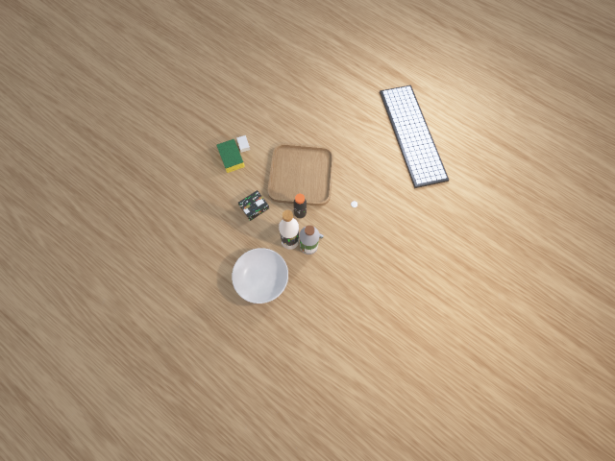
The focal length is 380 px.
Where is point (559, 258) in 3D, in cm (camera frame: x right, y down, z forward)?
(84.8, 9.5, 127.1)

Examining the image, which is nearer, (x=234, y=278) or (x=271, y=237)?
(x=234, y=278)

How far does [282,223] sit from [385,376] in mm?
553

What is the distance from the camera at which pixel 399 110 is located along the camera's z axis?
145.0 centimetres

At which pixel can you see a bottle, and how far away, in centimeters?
(288,230), 112.4 centimeters

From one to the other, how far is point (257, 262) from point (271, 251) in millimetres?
68

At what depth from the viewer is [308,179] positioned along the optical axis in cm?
136.0

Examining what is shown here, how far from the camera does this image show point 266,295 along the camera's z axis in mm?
1205

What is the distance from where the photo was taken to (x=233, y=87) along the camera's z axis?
59.01 inches

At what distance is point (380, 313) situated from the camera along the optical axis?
1.201m

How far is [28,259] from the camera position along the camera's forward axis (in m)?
1.248

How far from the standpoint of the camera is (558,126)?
145.4 cm

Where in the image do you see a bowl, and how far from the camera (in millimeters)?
(259,276), 1234 millimeters

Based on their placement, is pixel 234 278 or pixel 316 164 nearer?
pixel 234 278

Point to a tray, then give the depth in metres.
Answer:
(301, 174), 1.366 metres

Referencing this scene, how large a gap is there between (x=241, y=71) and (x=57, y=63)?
0.747 m

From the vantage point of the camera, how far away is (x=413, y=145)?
1397 mm

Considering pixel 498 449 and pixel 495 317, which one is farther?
pixel 495 317

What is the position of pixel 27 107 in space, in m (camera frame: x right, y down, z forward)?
(-1.079, -0.475, 1.456)

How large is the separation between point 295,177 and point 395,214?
378mm
